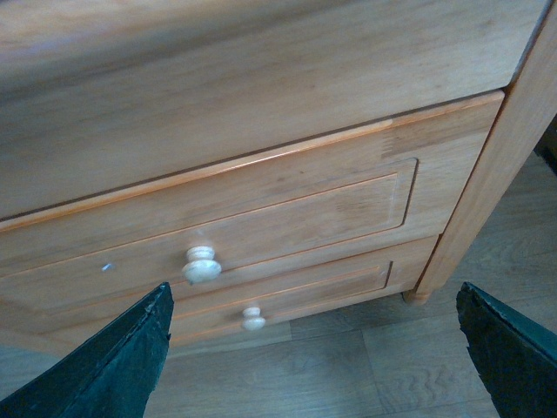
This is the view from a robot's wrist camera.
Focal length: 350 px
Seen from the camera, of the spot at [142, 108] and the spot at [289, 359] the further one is the spot at [289, 359].
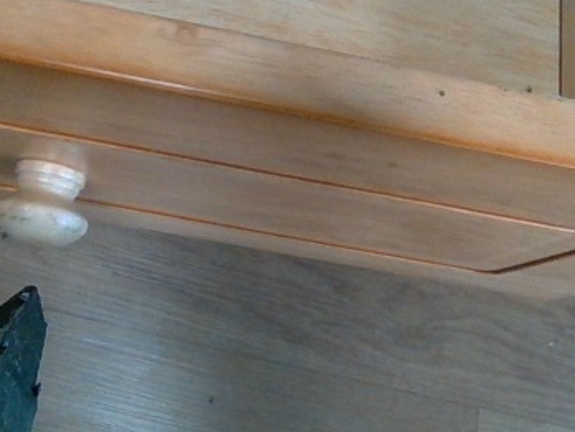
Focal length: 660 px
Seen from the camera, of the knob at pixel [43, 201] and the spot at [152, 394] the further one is the spot at [152, 394].
